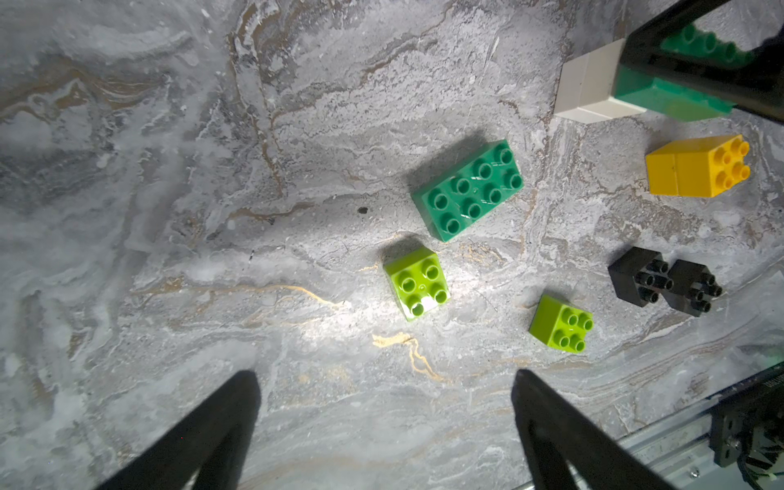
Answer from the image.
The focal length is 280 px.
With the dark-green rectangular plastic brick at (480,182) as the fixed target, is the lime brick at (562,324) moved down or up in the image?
Up.
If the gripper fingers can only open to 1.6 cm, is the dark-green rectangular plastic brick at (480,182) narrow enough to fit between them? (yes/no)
No.
